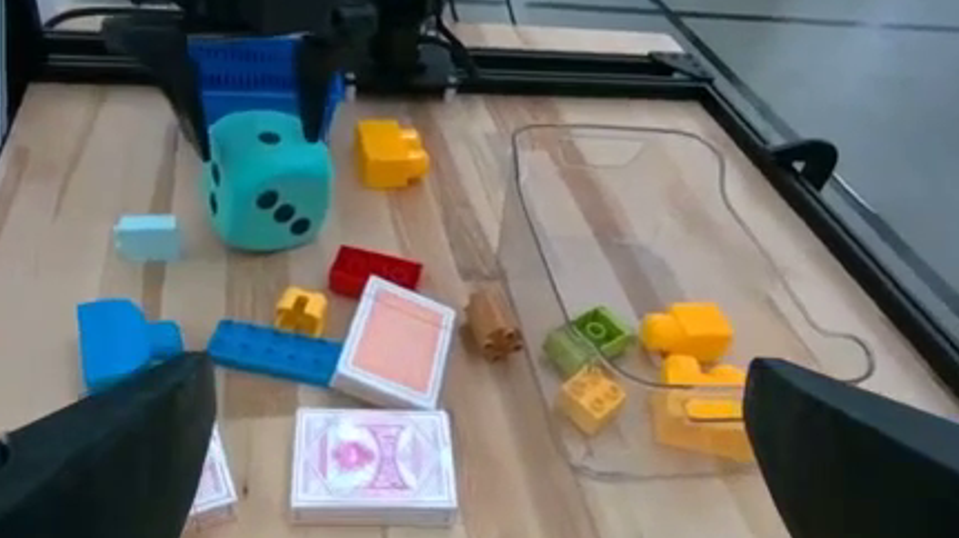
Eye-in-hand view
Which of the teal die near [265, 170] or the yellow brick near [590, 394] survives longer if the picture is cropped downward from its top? the yellow brick
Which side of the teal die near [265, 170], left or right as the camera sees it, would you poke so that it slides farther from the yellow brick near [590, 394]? right
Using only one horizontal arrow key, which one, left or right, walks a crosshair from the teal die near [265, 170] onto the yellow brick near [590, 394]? right
